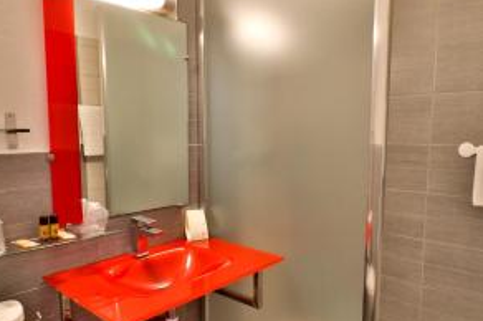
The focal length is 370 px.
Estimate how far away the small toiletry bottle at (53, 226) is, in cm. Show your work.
Opposite edges: (53, 214), (54, 239)
Physical span ~ 8.6 cm
Apparent span = sqrt((54 - 53)**2 + (239 - 214)**2) = 25 px
Depth = focal length * physical span / apparent span = 370 * 8.6 / 25 = 127.3 cm
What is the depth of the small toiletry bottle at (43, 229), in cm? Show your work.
Opposite edges: (43, 215), (44, 239)
Physical span ~ 8.5 cm
Apparent span = sqrt((44 - 43)**2 + (239 - 215)**2) = 24 px
Depth = focal length * physical span / apparent span = 370 * 8.5 / 24 = 131.0 cm
